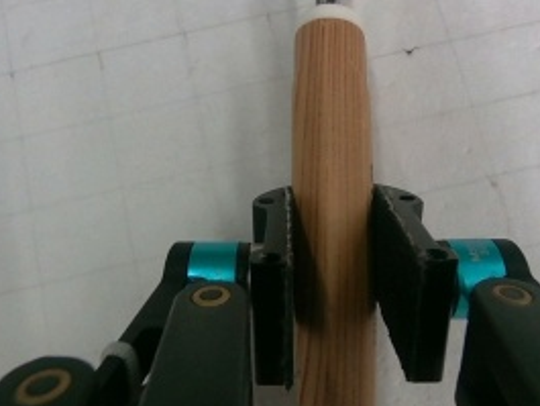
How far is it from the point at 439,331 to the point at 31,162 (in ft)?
0.339

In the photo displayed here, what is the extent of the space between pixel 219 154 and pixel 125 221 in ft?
0.093

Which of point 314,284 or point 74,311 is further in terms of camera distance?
point 74,311

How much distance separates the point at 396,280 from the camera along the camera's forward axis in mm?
77

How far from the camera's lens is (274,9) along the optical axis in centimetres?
12.0

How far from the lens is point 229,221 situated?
11.0 cm

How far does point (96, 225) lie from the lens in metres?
0.111

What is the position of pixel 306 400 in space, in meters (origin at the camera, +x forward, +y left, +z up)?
(0.083, -0.007, -0.038)

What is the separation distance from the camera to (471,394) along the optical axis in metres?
0.065

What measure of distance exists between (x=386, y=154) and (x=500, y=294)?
5.5cm

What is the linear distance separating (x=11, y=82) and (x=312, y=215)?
9.0 centimetres

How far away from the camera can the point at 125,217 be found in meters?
0.111

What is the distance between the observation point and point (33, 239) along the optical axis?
11.1 centimetres

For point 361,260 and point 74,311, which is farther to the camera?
point 74,311

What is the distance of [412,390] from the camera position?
101 mm

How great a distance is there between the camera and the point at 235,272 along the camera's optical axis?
0.075m

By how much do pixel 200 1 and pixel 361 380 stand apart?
103 mm

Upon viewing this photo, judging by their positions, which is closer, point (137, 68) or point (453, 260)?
point (453, 260)

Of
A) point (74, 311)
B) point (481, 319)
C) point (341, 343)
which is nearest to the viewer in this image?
point (481, 319)

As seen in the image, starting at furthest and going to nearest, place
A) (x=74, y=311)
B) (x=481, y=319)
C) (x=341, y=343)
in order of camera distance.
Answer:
(x=74, y=311) → (x=341, y=343) → (x=481, y=319)

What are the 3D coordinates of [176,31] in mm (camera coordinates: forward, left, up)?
(120, 25, 46)

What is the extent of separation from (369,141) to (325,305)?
3.6cm

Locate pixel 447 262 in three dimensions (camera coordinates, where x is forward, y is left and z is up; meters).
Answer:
(0.066, -0.027, -0.009)
